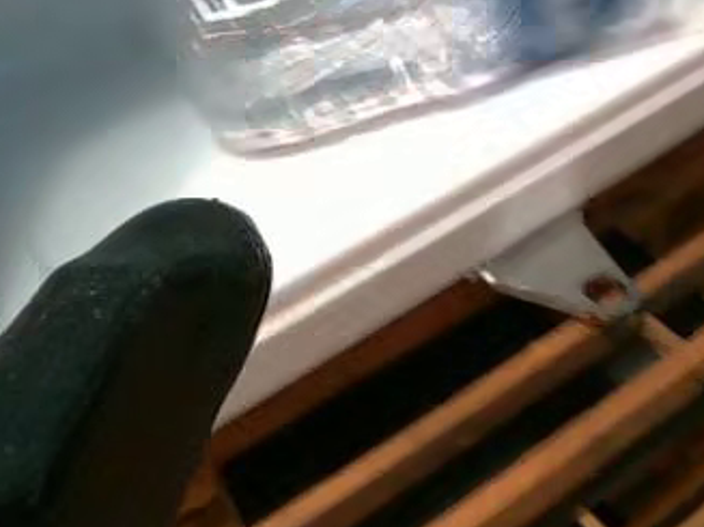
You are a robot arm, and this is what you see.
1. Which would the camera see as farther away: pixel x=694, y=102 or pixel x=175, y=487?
pixel x=694, y=102
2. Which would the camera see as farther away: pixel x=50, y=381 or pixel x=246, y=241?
pixel x=246, y=241
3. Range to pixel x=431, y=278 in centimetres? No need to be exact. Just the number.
27
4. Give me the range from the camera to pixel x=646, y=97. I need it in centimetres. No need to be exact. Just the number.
29
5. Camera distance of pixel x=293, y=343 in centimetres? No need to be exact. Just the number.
26
